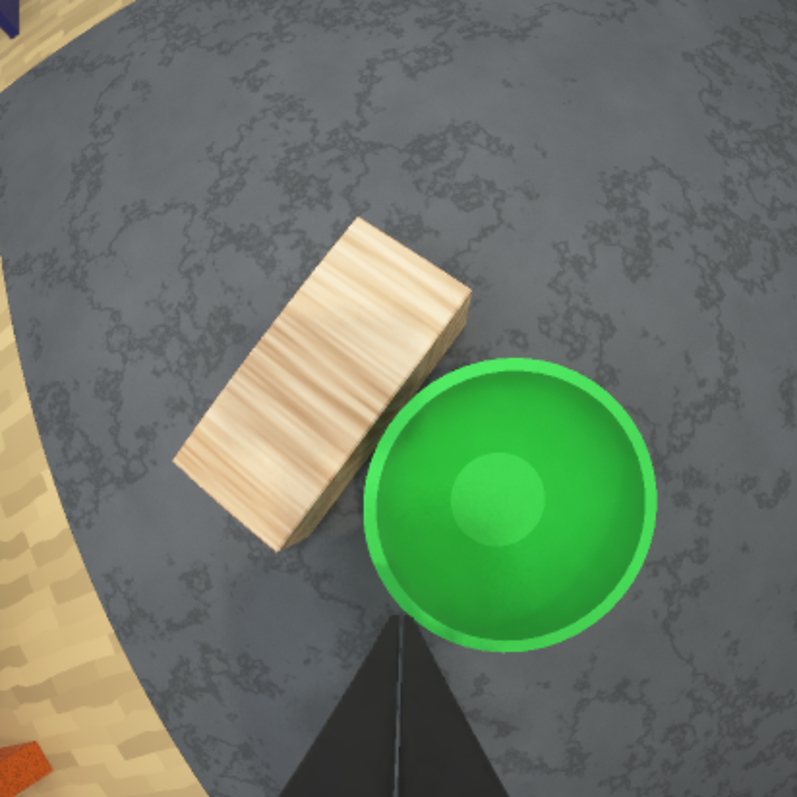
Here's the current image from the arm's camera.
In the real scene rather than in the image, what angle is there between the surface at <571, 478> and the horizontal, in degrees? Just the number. 50
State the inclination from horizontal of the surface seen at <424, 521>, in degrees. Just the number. 51
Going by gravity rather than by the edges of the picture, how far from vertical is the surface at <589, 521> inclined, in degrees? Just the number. 34
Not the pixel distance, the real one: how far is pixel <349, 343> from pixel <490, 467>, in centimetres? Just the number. 8
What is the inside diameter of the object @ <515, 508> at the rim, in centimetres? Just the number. 8
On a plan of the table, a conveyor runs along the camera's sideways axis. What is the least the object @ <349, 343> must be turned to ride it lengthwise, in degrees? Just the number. 54
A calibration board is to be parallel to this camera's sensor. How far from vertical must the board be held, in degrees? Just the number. 81
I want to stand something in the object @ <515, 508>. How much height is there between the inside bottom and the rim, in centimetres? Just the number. 5
